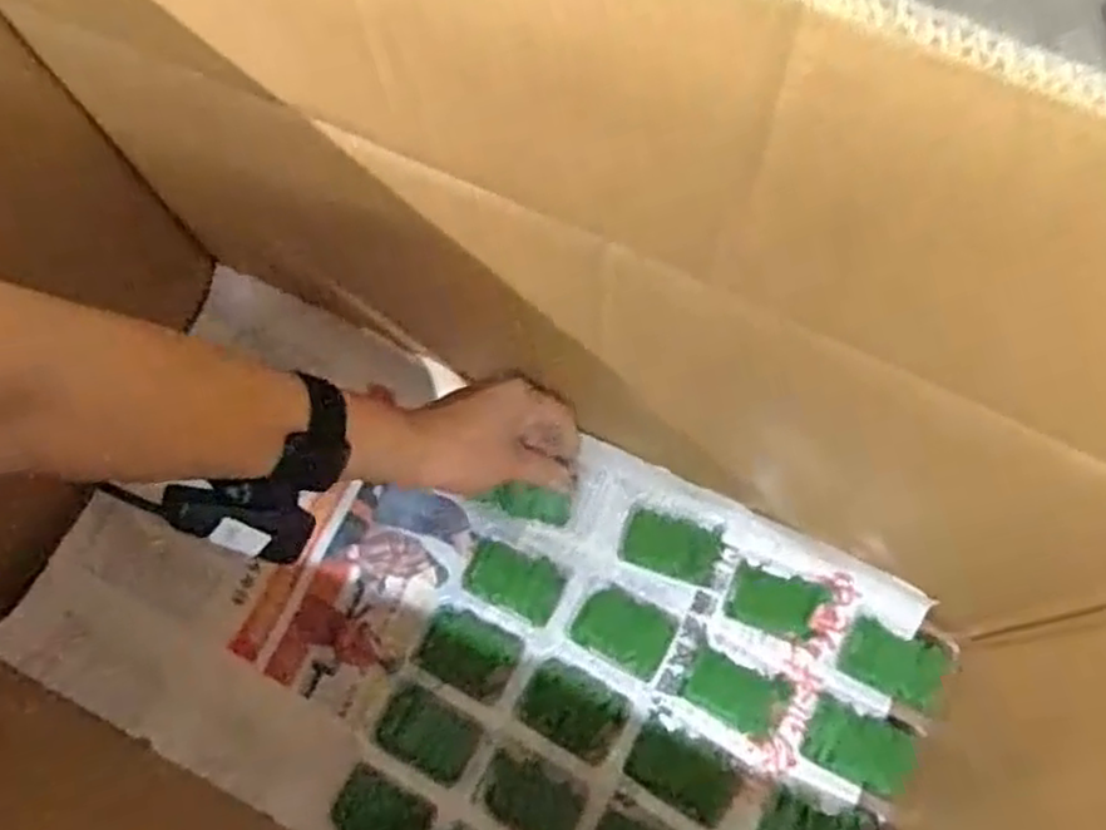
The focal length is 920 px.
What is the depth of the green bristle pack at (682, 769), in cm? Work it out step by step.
Edges: (633, 744), (731, 801)
Physical size ≈ 6.9 cm
Size in pixels = √((731 - 633)² + (801 - 744)²) = 113 px
Depth = focal length × physical size / size in pixels = 920 × 6.9 / 113 = 56.2 cm
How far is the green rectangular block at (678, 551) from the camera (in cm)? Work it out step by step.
Edges: (625, 526), (720, 558)
Physical size ≈ 6.7 cm
Size in pixels = √((720 - 625)² + (558 - 526)²) = 100 px
Depth = focal length × physical size / size in pixels = 920 × 6.7 / 100 = 61.6 cm
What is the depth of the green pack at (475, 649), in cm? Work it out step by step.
Edges: (426, 630), (510, 675)
Physical size ≈ 6.2 cm
Size in pixels = √((510 - 426)² + (675 - 630)²) = 95 px
Depth = focal length × physical size / size in pixels = 920 × 6.2 / 95 = 60.0 cm
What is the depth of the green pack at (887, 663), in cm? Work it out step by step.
Edges: (843, 641), (942, 685)
Physical size ≈ 6.8 cm
Size in pixels = √((942 - 843)² + (685 - 641)²) = 108 px
Depth = focal length × physical size / size in pixels = 920 × 6.8 / 108 = 57.9 cm
